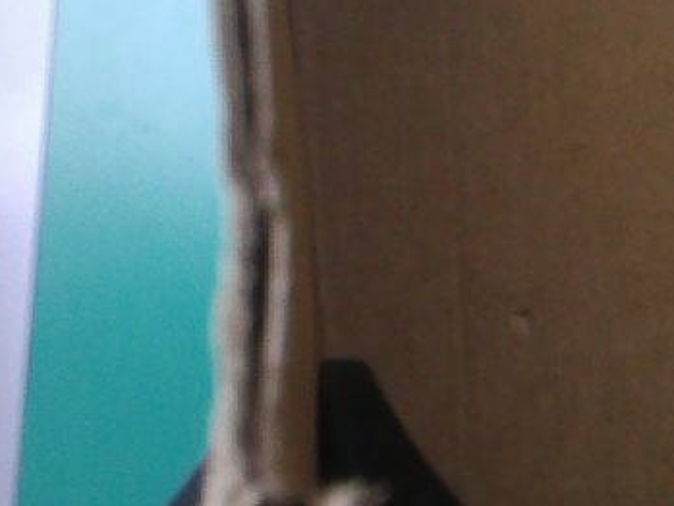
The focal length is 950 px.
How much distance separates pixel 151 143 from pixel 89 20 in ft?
0.294

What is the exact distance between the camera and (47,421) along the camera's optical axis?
1.877ft

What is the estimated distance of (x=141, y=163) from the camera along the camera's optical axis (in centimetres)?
50.5

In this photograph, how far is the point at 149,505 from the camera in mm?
517

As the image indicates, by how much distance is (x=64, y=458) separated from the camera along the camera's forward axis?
564 mm

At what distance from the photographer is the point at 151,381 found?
0.511 metres

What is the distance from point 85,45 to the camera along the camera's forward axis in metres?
0.531

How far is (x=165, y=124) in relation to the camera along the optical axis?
1.613 feet

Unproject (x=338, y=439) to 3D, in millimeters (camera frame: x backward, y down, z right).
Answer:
(-97, 18, 0)

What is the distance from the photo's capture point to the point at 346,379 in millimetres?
111

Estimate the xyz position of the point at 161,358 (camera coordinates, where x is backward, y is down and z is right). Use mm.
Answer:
(-504, 55, -92)

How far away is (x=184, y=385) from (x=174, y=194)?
9.8cm

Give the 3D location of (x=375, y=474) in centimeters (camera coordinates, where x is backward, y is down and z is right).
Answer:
(-9.0, 2.0, 0.3)

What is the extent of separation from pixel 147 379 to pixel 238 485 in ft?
1.433

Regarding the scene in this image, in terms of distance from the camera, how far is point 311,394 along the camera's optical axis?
10.6 cm
